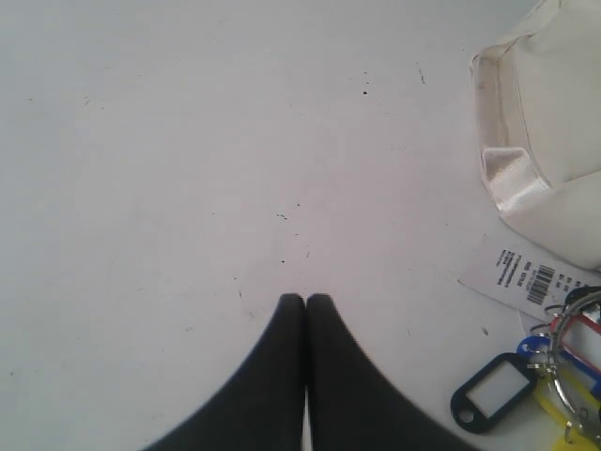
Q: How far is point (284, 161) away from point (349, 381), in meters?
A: approximately 0.300 m
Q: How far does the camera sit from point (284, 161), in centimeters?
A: approximately 36.9 cm
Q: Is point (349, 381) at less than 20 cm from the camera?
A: yes
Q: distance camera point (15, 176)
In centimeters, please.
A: approximately 37.4 cm
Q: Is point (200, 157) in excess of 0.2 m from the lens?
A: yes
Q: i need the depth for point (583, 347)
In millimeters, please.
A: approximately 237 mm
